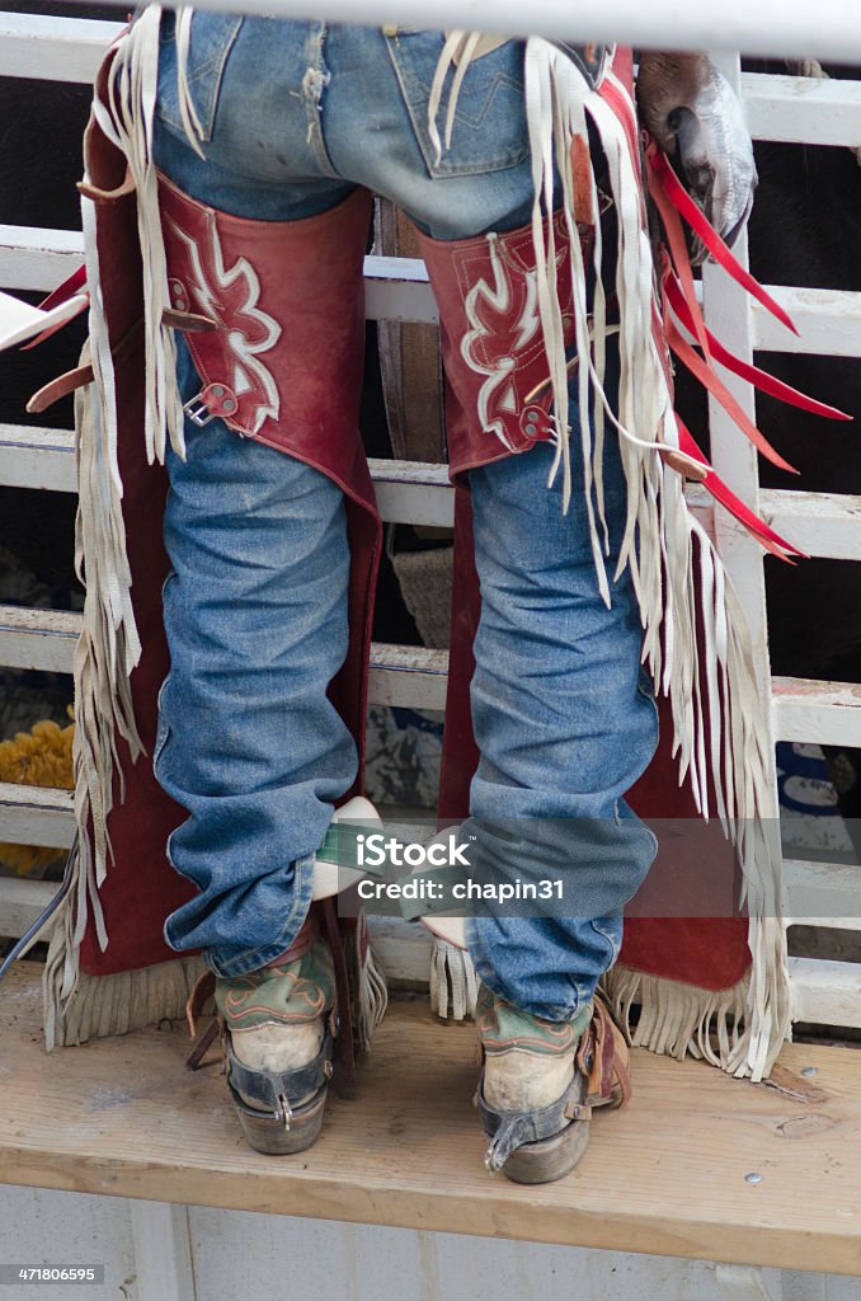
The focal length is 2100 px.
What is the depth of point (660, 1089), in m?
2.051
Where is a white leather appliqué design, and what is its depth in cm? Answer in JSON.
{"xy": [235, 318], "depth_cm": 174.0}
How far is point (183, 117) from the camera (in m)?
1.616
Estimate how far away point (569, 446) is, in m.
1.723
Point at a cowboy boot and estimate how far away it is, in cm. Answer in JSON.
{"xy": [287, 1013], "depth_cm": 185.7}
